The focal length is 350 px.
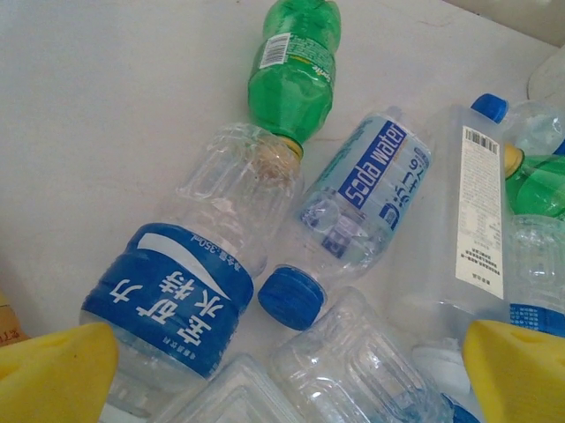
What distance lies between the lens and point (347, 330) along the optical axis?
0.154 metres

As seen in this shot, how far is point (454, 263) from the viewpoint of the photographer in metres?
0.195

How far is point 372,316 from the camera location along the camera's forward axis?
0.162 m

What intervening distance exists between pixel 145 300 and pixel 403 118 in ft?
0.645

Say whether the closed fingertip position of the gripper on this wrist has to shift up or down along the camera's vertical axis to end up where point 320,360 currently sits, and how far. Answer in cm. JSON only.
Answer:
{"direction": "down", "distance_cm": 3.0}

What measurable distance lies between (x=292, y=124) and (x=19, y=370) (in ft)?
0.606

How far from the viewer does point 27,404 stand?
0.065 m

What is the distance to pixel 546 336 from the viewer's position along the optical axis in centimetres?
7.8

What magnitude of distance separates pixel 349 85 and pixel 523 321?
9.05 inches

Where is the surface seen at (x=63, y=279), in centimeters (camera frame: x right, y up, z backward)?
(-11.3, -3.5, -17.6)

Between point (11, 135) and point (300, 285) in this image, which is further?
point (11, 135)

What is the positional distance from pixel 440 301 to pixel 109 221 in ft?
0.624

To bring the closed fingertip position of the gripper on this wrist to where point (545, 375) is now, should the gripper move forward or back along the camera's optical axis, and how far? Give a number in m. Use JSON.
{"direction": "back", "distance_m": 0.028}

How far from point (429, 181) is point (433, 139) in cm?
3.2

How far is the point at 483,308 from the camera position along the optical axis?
0.617 ft

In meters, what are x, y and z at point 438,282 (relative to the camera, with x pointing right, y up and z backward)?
(0.087, -0.040, -0.193)

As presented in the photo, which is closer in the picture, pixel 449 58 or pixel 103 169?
pixel 103 169

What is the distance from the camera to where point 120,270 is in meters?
0.139

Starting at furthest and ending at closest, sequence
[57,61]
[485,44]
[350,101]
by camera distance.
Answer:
[485,44] → [350,101] → [57,61]

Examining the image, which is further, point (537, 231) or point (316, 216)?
point (537, 231)

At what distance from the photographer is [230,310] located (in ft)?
0.482

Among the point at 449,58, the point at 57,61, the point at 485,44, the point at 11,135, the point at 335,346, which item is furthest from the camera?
the point at 485,44

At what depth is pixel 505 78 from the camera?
0.426 metres

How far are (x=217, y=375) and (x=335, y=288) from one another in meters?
0.076

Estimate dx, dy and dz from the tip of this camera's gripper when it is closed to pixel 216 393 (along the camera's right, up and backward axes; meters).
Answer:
(-0.027, -0.035, -0.037)

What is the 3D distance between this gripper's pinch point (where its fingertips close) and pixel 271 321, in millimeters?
113

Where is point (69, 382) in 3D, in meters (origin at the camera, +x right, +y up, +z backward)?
(-0.048, -0.039, -0.077)
